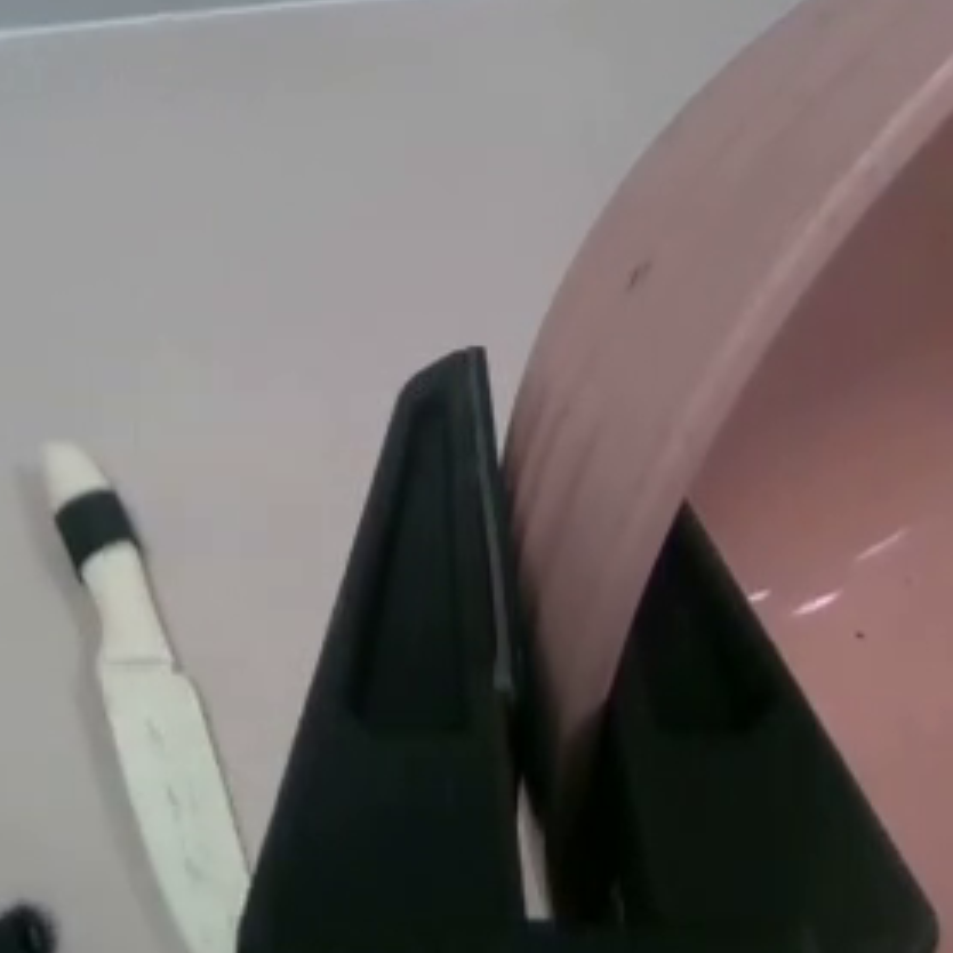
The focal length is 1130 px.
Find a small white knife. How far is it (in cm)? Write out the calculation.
Location: (152, 707)
Opposite edges: (113, 734), (199, 709)
Size in the image = sqrt((199 - 113)^2 + (734 - 709)^2) = 90 px
Physical size: about 2.6 cm
Depth = focal length * physical size / size in the image = 1130 * 2.6 / 90 = 32.6 cm
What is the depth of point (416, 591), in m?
0.089
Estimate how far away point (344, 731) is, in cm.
7.6
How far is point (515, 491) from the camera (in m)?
0.100
